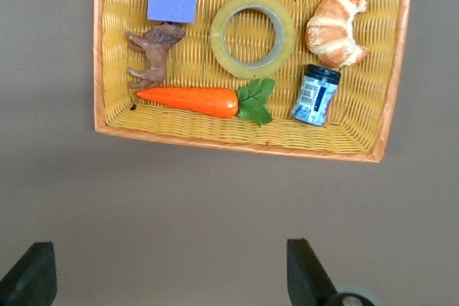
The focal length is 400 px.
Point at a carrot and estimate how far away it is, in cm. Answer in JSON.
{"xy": [202, 99], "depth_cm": 55.3}
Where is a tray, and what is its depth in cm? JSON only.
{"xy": [102, 18], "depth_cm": 50.1}
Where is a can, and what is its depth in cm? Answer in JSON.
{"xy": [316, 95], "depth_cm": 53.3}
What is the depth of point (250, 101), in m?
0.554
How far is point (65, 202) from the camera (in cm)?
61.4
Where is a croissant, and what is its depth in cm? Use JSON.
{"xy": [334, 27], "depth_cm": 51.5}
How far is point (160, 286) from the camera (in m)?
0.636
